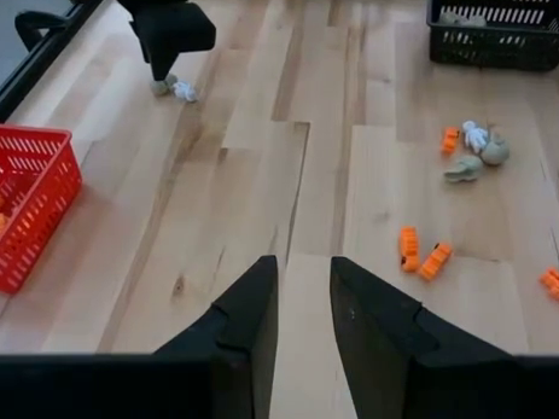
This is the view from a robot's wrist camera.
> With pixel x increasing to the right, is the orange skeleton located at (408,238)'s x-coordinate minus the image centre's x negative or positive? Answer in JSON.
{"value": "positive"}
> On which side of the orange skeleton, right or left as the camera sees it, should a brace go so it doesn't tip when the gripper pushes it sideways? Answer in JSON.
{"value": "right"}
